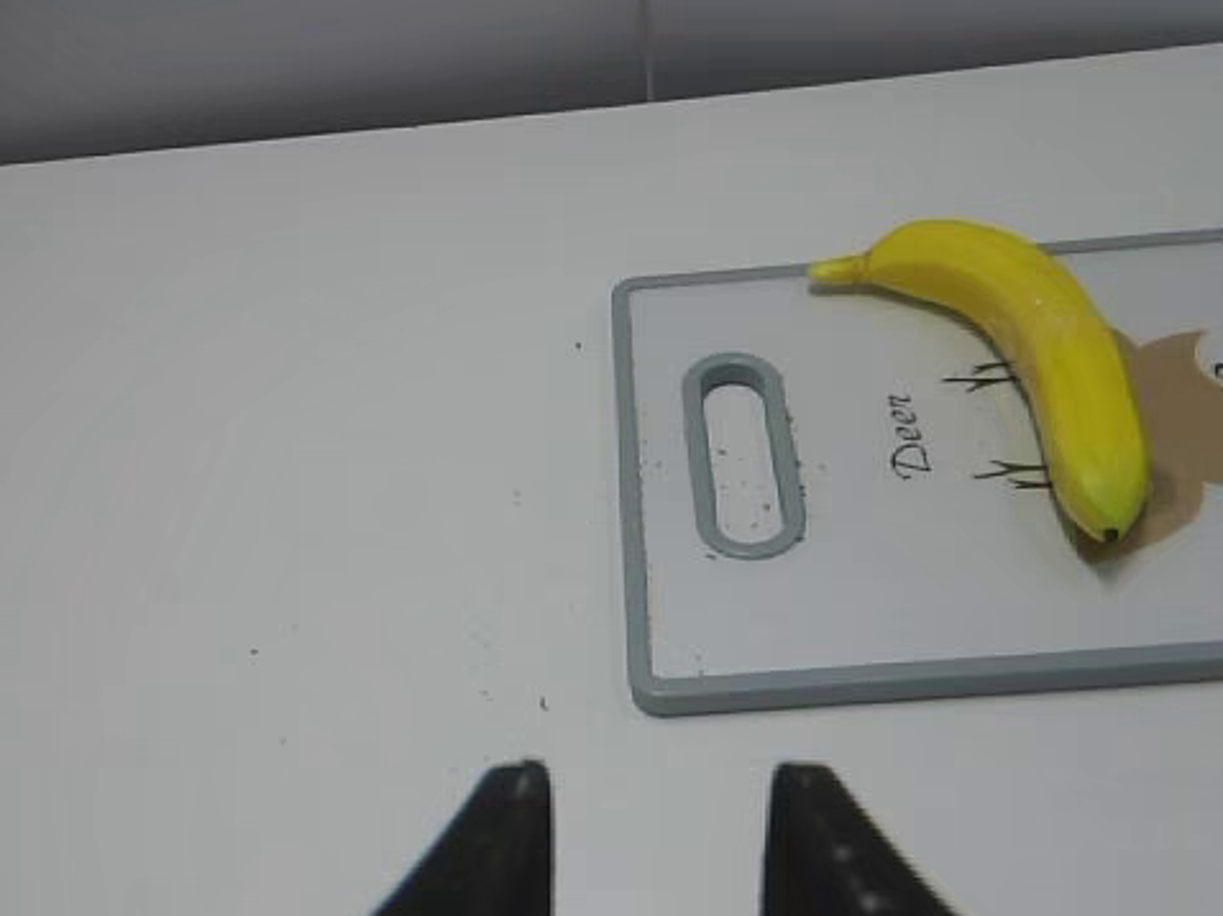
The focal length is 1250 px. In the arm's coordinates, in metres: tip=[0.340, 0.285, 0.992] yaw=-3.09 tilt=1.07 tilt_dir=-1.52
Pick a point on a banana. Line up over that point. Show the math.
Banana: pixel (988, 275)
Spot straight below the gripper: below the picture
Offset right in the picture ≈ 0.132 m
Offset up in the picture ≈ 0.344 m
Picture right, in the arm's axes = (cos(yaw), sin(yaw)) = (cos(-3.09), sin(-3.09)) = (-0.999, -0.052)
Picture up, in the arm's axes = (-sin(yaw), cos(yaw)) = (0.052, -0.999)
Move = offset right * picture right + offset up * picture up = 0.132 * (-0.999, -0.052) + 0.344 * (0.052, -0.999) = (-0.114, -0.351) m
New position = tip + move = (0.340, 0.285) + (-0.114, -0.351) = (0.226, -0.066) m
Length of the move = sqrt((-0.114)^2 + (-0.351)^2) = 0.369 m
Lined up already (within 0.02 m)? 0.369 >= 0.02, so no
